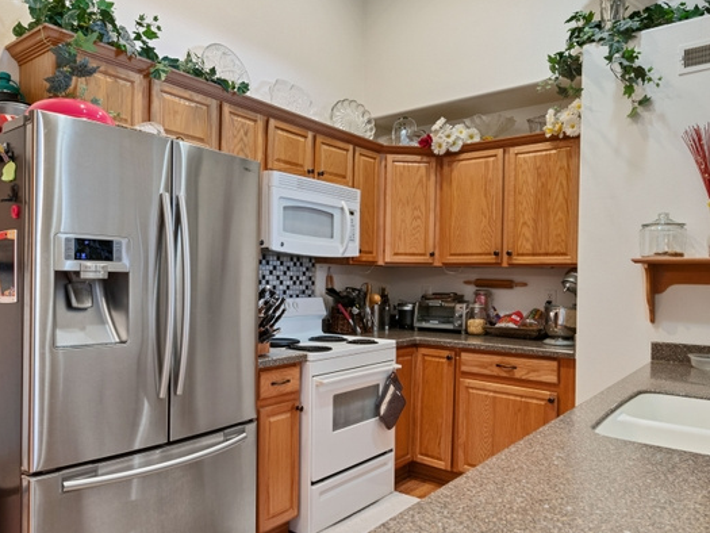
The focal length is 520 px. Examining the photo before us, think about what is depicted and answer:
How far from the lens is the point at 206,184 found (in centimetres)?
200

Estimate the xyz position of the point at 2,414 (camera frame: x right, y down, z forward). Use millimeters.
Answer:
(-1150, 483, 1622)

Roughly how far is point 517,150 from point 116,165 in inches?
96.8

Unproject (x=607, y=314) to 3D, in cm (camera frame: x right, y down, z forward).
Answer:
(126, 24, 264)

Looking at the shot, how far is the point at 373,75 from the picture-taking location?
13.8 feet

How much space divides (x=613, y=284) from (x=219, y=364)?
1941mm

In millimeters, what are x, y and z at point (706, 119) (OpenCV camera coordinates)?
(1590, -661, 2462)

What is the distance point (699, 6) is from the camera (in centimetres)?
285

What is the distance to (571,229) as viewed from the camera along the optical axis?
315 cm

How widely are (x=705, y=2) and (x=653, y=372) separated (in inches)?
73.2

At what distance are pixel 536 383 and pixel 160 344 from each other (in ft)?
6.74

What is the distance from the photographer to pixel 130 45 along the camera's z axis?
84.7 inches

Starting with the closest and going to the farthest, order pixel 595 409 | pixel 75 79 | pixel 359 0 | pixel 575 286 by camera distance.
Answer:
1. pixel 595 409
2. pixel 75 79
3. pixel 575 286
4. pixel 359 0

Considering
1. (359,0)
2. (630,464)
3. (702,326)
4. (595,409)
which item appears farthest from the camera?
(359,0)

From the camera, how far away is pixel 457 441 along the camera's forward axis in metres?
3.18

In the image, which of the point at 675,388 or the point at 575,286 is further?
the point at 575,286

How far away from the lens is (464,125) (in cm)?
378

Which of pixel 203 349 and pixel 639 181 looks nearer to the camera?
pixel 203 349

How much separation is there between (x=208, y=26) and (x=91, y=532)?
2.64 meters

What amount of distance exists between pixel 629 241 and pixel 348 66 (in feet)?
8.12

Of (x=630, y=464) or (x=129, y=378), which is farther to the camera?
(x=129, y=378)

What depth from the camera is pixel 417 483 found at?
3306mm

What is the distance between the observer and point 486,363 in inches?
121
